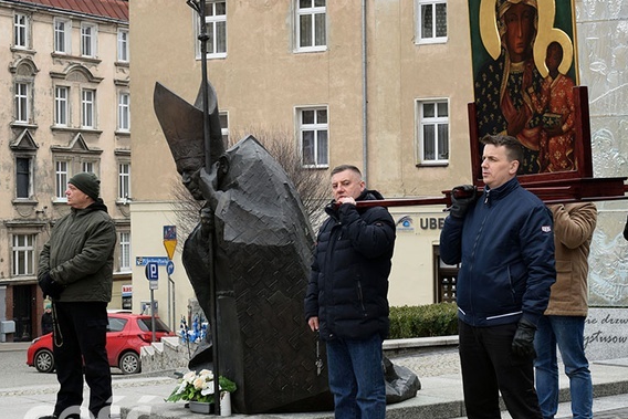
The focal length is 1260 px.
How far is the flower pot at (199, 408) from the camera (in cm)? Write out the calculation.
Edges: (187, 406), (214, 409)
Physical size: about 19.0 cm
Size in pixels = sqrt((214 - 187)^2 + (409 - 406)^2) = 27 px
Distance = focal length * physical size / size in pixels = 1260 * 19.0 / 27 = 886.7 cm
